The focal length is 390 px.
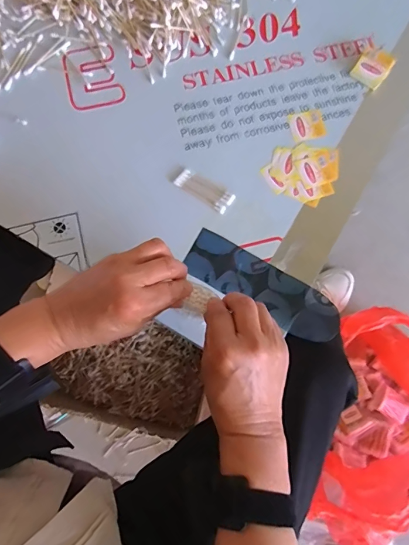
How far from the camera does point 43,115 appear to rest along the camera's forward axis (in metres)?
0.504

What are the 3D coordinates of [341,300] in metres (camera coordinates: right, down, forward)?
(0.307, 0.064, 0.883)

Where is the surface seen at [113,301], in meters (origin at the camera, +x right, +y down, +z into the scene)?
(-0.073, 0.023, 0.316)

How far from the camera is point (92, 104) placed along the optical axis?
1.679 feet

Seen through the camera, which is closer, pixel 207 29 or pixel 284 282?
pixel 284 282

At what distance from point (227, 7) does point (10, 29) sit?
0.956ft

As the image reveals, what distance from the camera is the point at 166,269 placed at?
0.346 m

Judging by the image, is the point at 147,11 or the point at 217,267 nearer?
the point at 217,267

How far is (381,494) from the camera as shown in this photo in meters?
0.654

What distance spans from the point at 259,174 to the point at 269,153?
0.032 metres

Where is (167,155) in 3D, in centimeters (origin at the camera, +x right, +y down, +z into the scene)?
(-4.6, -14.8, 49.8)

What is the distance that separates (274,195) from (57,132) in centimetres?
28.8

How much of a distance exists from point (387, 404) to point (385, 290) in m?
0.274

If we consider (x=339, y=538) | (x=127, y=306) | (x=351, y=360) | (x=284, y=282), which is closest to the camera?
(x=127, y=306)

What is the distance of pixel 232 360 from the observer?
0.303 meters

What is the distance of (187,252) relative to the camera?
471mm

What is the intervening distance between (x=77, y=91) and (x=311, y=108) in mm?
307

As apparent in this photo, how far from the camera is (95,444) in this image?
0.829 meters

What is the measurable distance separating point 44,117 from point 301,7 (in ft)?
1.263

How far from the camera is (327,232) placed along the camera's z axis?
48.0 centimetres

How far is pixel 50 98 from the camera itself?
504mm

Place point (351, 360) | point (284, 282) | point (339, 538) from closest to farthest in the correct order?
point (284, 282) < point (339, 538) < point (351, 360)

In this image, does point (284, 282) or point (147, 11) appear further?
point (147, 11)
